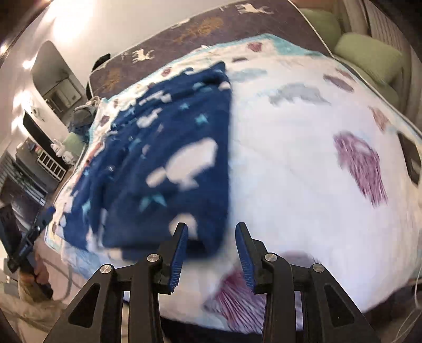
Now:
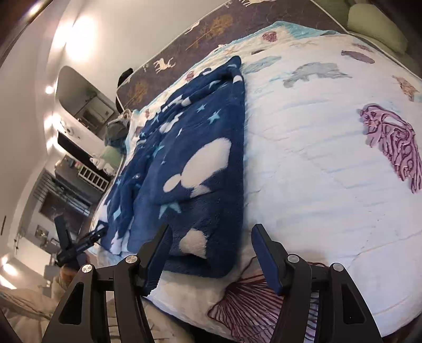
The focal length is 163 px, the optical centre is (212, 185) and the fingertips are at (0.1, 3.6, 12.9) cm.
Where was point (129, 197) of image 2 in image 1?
[100, 189]
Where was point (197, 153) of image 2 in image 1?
[183, 150]
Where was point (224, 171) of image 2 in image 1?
[211, 169]
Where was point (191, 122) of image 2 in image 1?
[174, 120]
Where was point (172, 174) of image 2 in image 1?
[155, 168]
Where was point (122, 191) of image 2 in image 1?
[94, 183]
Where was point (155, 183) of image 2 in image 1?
[134, 176]
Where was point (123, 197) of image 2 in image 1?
[94, 189]
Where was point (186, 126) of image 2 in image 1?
[168, 123]
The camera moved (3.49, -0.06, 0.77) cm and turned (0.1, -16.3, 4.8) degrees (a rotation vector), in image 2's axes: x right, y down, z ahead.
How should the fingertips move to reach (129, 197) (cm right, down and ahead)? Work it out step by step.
Match in image 1: (100, 189)
Lens distortion: too large to triangulate
Depth by eye: about 26.0 cm
Right of the camera: about -14.8 cm
Down from the camera: about 2.1 cm
Offset = (right, down, depth) - fingertips = (-14.8, 2.1, 26.0) - (0.1, 3.6, 12.9) = (-14.9, -1.5, 13.1) cm
Between the fingers? no
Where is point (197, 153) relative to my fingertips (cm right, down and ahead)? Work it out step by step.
Match in image 1: (183, 150)
Lens distortion: small
Without the rotation = (183, 150) rotated by (-0.1, 16.3, -4.8) degrees = (227, 151)
Disparity in x = 227 - 197 = 30 px
Pixels from centre = 227 - 212 = 15 px
Depth = (focal length * move right - pixels from centre * move ahead) / disparity = (163 * 3.49 - 15 * 0.77) / 30 = (568.87 - 11.55) / 30 = 557.32 / 30 = 18.6 cm
Right of the camera: about -1.8 cm
Down from the camera: about -3.8 cm
Offset = (right, down, depth) - fingertips = (-1.8, -3.8, 18.6) - (0.1, 3.6, 12.9) = (-1.9, -7.4, 5.7) cm
Between the fingers? no
